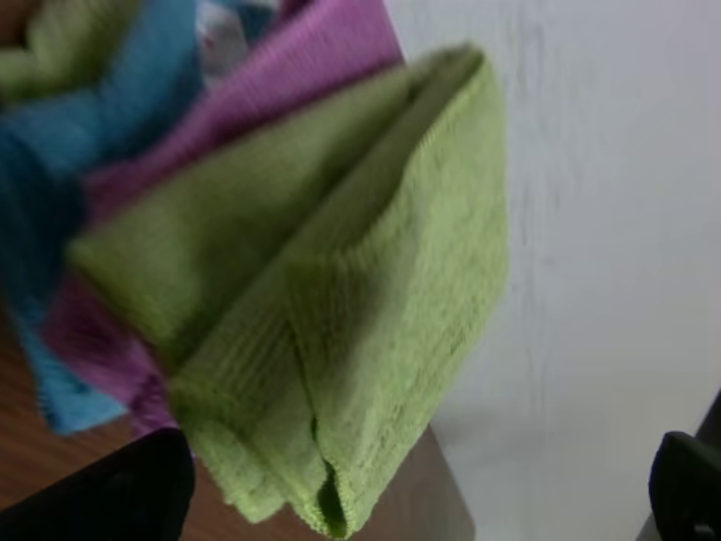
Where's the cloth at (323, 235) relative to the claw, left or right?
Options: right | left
left
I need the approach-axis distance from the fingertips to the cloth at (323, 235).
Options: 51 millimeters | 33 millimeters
33 millimeters
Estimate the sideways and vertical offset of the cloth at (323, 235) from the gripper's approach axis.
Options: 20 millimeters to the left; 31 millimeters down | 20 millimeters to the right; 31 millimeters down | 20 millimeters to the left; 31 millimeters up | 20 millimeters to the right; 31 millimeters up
20 millimeters to the left; 31 millimeters up
